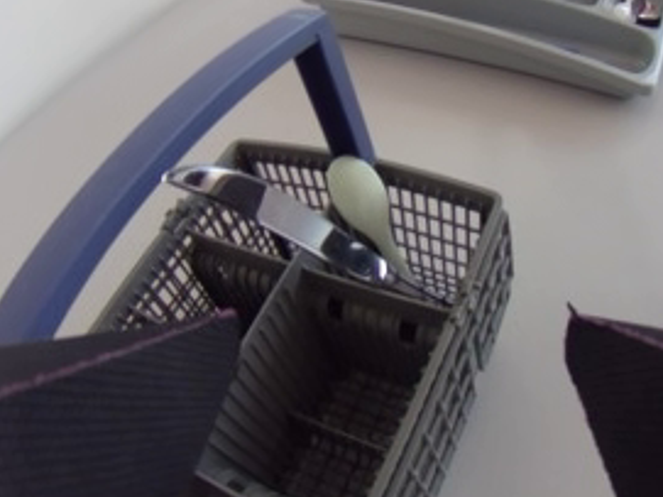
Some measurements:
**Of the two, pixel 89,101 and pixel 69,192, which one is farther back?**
Pixel 89,101

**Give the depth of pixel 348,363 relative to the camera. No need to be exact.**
About 12 inches

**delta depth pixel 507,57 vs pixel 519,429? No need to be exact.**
About 7 inches

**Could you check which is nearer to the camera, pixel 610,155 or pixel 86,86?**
Pixel 610,155

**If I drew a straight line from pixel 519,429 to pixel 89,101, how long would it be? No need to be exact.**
About 22 inches

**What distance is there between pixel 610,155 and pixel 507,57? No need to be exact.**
About 5 inches

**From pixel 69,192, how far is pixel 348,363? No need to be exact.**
About 14 inches

